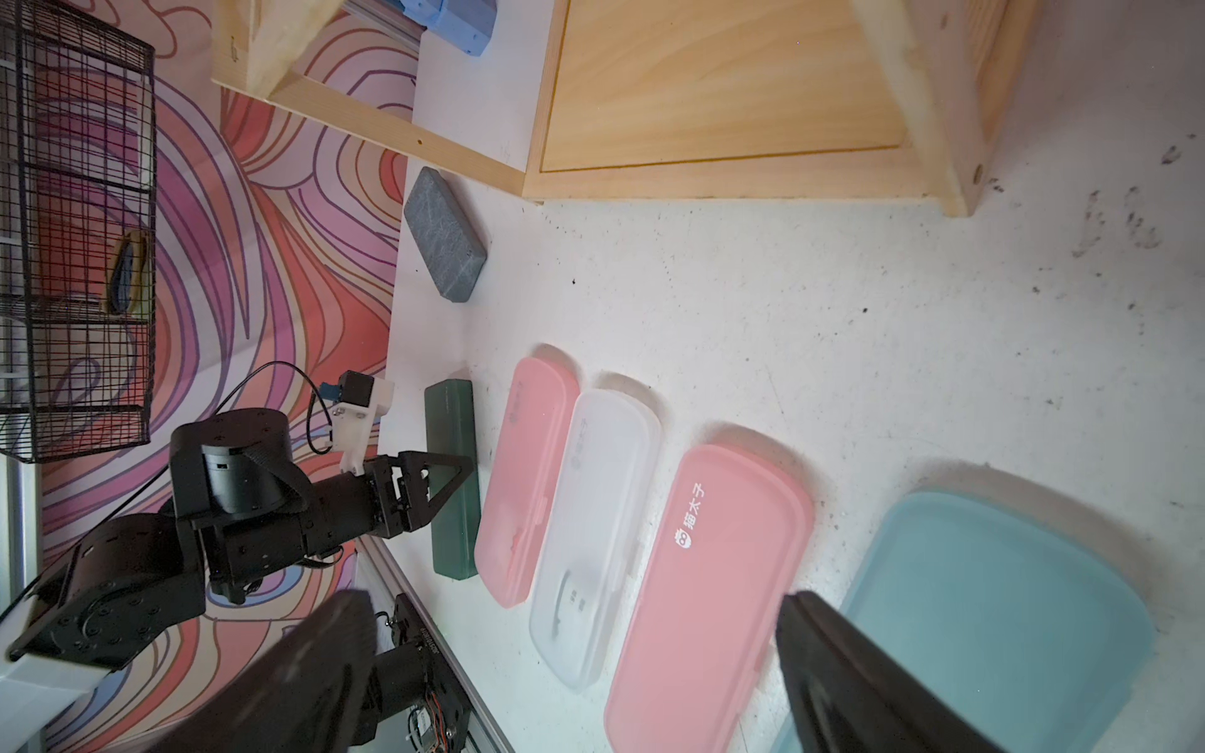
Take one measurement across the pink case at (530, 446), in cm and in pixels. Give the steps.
Actual size ≈ 22.1 cm
Edge pixels: (494, 597), (551, 363)
Size in pixels = √((551 - 494)² + (597 - 363)²) = 241 px
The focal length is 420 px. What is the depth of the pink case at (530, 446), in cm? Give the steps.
Distance = focal length · actual size / size in pixels = 420 · 22.1 / 241 = 38.5 cm
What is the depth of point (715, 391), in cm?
26.0
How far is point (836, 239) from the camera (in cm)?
21.4
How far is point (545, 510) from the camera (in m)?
0.364
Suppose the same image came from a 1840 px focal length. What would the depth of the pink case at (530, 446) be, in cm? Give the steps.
Distance = focal length · actual size / size in pixels = 1840 · 22.1 / 241 = 168.7 cm
